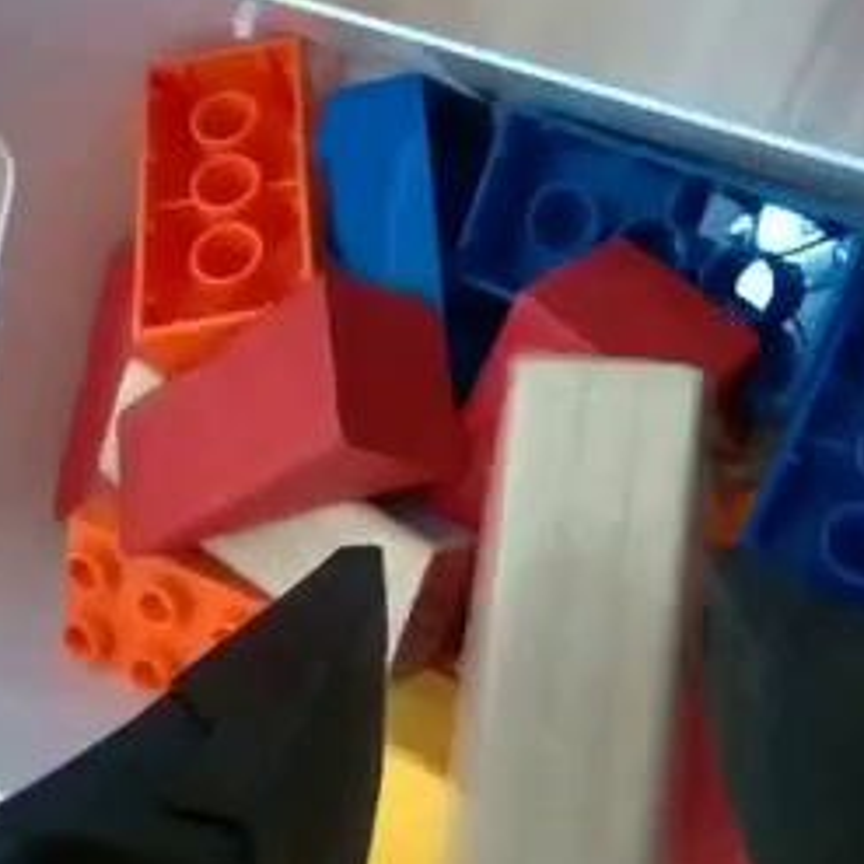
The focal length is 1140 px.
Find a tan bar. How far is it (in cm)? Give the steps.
Location: (564, 655)
Edges: (467, 661), (675, 684)
Size in the image = sqrt((675 - 467)**2 + (684 - 661)**2) = 209 px
True size ~ 2.5 cm
Distance = focal length * true size / size in the image = 1140 * 2.5 / 209 = 13.6 cm
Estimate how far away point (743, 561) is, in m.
0.100
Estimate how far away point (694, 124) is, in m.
0.149
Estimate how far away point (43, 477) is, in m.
0.241
